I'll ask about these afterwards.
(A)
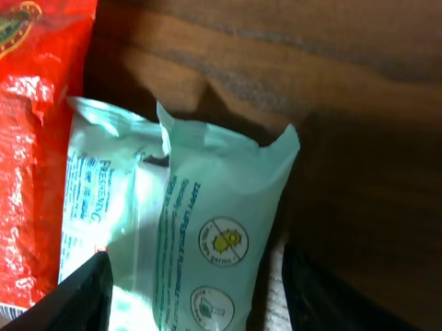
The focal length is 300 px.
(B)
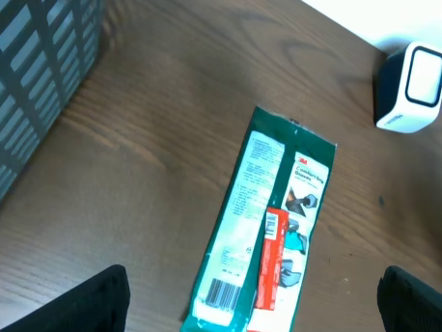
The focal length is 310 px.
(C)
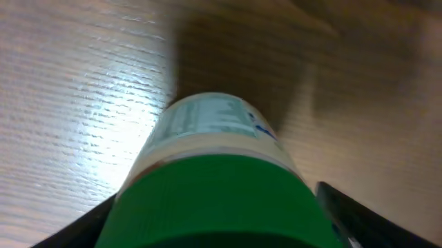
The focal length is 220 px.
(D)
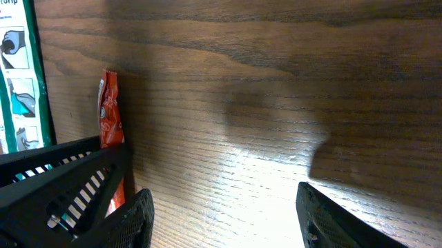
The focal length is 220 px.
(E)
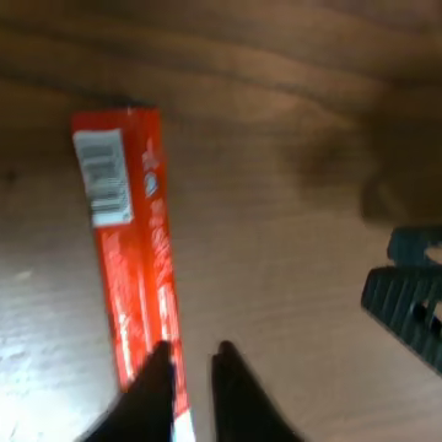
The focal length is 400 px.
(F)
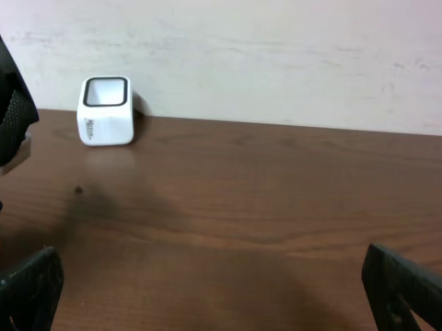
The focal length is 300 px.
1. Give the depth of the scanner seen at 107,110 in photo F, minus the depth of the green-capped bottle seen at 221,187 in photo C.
0.425 meters
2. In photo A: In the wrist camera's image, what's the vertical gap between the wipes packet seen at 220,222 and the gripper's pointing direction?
Up: 0.025 meters
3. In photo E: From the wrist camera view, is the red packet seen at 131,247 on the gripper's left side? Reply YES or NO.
YES
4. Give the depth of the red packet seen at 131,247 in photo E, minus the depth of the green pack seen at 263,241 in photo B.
-0.248 meters
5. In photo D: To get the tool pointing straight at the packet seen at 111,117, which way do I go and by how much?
Left: 0.073 meters / up: 0.012 meters
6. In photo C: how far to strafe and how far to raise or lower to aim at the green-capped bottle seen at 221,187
Right: 0.001 meters / up: 0.035 meters
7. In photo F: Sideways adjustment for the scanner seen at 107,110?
Left: 0.165 meters
